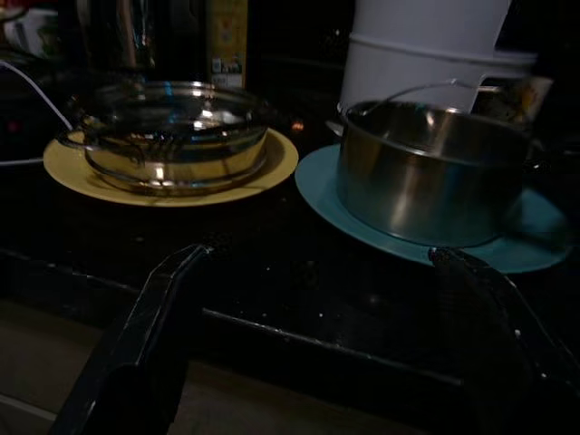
Give the 3D distance separating the spot at pixel 88,185 and the spot at pixel 424,222.
24.1 cm
How much extra depth does the spot at pixel 293,162 have over the spot at pixel 88,185?
6.4 cm
Quick check: how far is the spot at pixel 401,31 from the spot at pixel 100,71?
39.4 cm
